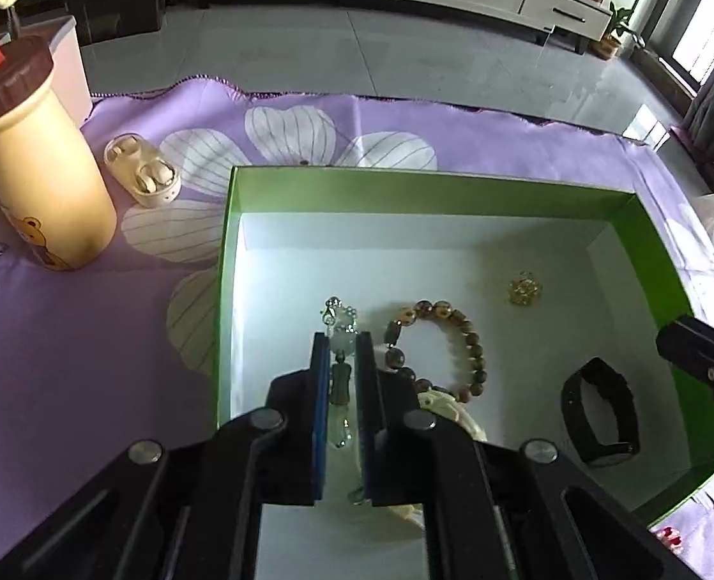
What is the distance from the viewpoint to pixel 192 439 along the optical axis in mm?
180

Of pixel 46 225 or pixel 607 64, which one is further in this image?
pixel 607 64

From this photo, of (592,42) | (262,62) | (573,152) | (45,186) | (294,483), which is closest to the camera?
(294,483)

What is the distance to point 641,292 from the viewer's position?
23.1 cm

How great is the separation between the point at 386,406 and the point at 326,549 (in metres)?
0.13

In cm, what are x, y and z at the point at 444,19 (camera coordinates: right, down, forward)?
(42.3, -122.3, 145.7)

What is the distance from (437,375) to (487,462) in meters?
0.14

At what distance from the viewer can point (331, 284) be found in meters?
0.23

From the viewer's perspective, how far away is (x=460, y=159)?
317 mm

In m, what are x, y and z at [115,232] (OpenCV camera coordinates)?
(-0.163, -0.035, 0.227)

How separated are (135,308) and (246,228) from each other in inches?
3.28

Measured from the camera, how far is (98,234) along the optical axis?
208 millimetres

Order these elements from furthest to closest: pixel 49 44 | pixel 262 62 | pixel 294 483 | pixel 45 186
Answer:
pixel 262 62
pixel 49 44
pixel 45 186
pixel 294 483

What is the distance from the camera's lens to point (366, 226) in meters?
0.23

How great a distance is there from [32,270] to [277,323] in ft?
0.58

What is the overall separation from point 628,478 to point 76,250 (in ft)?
1.28

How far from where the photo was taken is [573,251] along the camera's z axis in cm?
27.9

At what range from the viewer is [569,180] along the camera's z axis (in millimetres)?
335

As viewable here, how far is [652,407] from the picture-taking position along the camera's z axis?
0.700 ft

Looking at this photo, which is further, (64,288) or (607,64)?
(607,64)

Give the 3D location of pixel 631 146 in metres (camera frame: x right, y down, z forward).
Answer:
(0.372, -0.178, 0.405)

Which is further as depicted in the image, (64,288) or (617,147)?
(617,147)

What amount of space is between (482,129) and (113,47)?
4.654 feet
